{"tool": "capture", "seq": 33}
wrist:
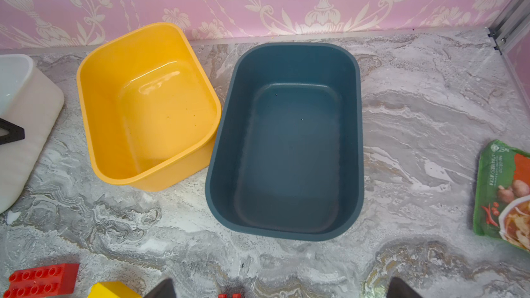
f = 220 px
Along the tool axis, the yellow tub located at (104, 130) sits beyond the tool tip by 23 cm.
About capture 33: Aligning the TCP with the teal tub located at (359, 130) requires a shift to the right.
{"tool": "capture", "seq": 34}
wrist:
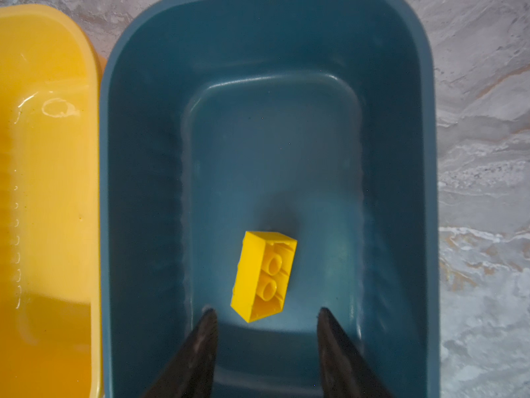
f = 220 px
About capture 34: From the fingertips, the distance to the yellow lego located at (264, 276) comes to 4 cm.
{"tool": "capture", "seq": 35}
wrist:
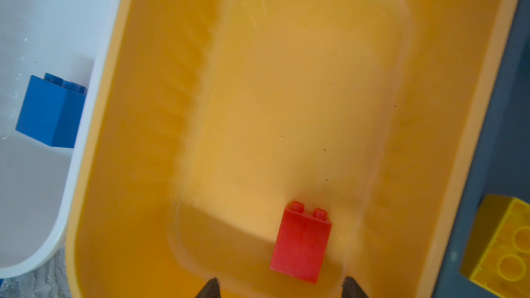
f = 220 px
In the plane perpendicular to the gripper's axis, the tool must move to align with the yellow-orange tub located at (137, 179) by 9 cm to the left and 2 cm up.
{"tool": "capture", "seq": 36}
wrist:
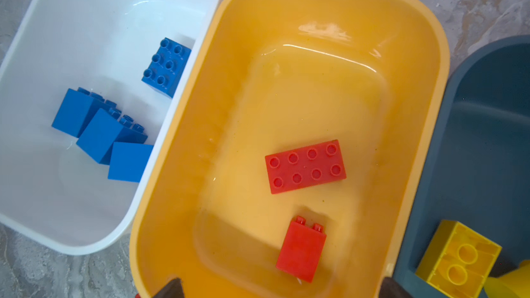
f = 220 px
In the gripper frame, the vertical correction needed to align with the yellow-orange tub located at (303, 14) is 11 cm up.
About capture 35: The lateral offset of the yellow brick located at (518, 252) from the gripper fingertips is 13 cm to the right.
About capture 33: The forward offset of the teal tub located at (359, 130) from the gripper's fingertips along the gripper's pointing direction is 16 cm.
